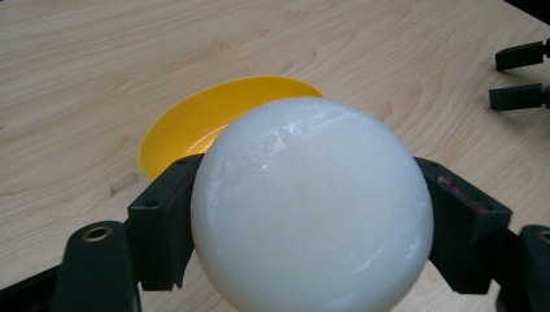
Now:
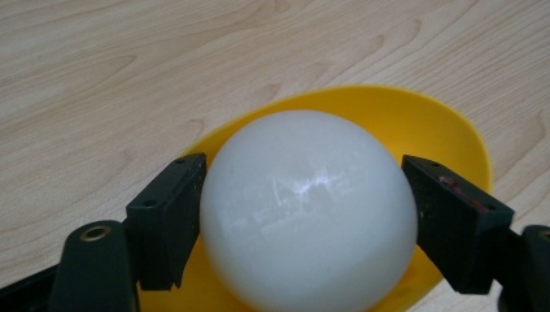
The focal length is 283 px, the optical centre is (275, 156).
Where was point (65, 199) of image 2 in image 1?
[84, 165]
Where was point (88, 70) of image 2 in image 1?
[94, 89]
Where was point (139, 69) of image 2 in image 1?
[130, 87]
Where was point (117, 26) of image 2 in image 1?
[112, 62]
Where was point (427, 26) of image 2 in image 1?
[320, 55]
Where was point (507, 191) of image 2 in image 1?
hidden
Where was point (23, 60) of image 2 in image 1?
[47, 85]
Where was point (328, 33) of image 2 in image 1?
[256, 61]
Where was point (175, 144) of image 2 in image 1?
hidden
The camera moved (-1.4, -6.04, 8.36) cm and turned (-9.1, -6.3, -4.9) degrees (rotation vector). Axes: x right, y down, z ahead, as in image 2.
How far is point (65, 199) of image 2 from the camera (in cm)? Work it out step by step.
In image 1: (84, 165)
Lens distortion: small
Without the rotation = (84, 165) rotated by (9.1, 6.3, 4.9) degrees = (126, 106)
Disparity in y = 106 − 199 = -93 px
Pixels from centre = 106 − 156 = -50 px
Depth = (focal length × move down − pixels from centre × move ahead) ÷ disparity = (283 × (-6.04) − (-50) × 8.36) ÷ (-93) = (-1709.32 − (-418)) ÷ (-93) = -1291.32 ÷ (-93) = 13.9 cm
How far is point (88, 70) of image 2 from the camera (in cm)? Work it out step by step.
In image 1: (94, 89)
Lens distortion: small
Without the rotation = (94, 89) rotated by (9.1, 6.3, 4.9) degrees = (135, 31)
Disparity in x = 135 − 88 = 47 px
Pixels from centre = 135 − 275 = -140 px
Depth = (focal length × move right − pixels from centre × move ahead) ÷ disparity = (283 × (-1.4) − (-140) × 8.36) ÷ 47 = (-396.2 − (-1170.4)) ÷ 47 = 774.2 ÷ 47 = 16.5 cm
